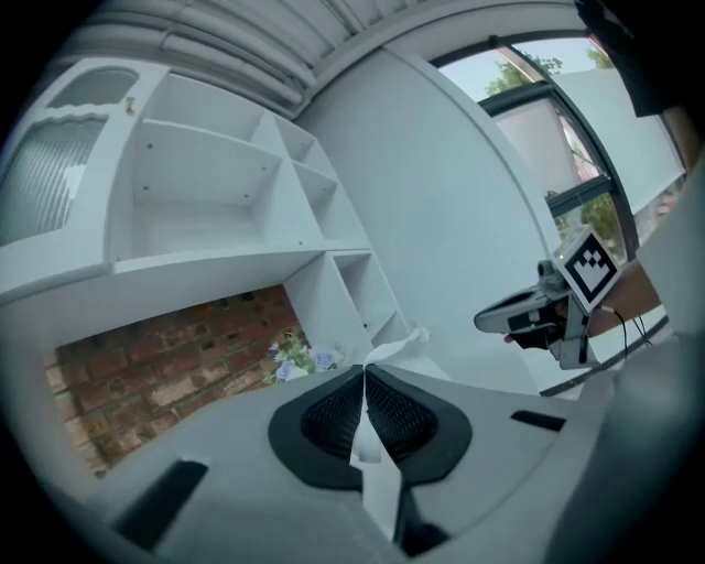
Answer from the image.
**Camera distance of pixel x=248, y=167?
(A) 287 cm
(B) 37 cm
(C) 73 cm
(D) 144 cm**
(B)

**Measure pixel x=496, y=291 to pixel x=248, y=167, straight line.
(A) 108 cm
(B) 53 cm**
(A)

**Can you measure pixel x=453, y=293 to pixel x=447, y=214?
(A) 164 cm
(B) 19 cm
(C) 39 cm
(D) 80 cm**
(C)

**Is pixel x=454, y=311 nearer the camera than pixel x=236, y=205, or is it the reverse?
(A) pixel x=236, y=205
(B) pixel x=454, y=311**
(A)

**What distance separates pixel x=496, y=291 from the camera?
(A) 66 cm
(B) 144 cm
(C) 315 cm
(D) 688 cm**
(A)

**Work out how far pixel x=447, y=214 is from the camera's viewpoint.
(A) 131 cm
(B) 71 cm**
(B)

